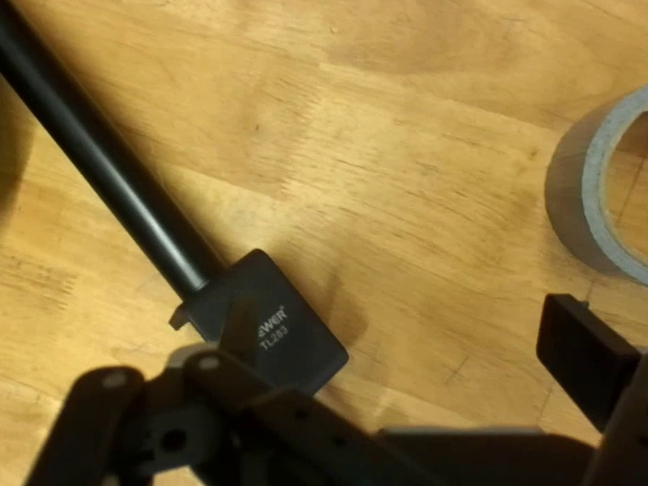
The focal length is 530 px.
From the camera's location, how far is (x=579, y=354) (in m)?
0.141

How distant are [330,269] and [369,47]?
11.8 centimetres

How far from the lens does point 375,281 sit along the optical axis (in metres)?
0.282

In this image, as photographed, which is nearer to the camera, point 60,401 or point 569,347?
point 569,347

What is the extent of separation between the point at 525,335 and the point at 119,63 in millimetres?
262

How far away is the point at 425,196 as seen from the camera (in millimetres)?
277

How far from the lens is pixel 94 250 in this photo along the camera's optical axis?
29.7cm

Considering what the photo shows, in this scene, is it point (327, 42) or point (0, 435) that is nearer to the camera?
point (327, 42)

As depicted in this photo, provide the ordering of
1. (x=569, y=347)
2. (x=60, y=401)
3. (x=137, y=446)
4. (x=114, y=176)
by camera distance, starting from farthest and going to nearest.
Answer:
(x=60, y=401) > (x=114, y=176) > (x=569, y=347) > (x=137, y=446)

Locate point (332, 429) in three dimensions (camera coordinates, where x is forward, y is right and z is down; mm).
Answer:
(88, 1, 31)

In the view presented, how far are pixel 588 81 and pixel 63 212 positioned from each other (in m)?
0.288

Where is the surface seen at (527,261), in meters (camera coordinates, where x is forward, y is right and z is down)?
(0.274, 0.104, 0.009)

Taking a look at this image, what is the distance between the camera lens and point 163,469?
113 mm

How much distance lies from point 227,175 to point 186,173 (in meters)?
0.023

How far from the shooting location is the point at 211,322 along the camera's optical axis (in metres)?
0.228

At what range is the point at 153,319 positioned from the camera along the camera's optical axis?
29.6 cm

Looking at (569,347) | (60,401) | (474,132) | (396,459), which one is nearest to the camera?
(396,459)

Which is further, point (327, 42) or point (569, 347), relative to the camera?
point (327, 42)

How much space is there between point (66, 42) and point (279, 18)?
12.1 centimetres

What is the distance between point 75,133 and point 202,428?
0.191 meters

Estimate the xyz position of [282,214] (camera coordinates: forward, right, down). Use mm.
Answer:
(285, -23, -16)

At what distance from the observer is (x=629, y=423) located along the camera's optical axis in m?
0.092

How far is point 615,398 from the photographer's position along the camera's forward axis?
5.04 inches
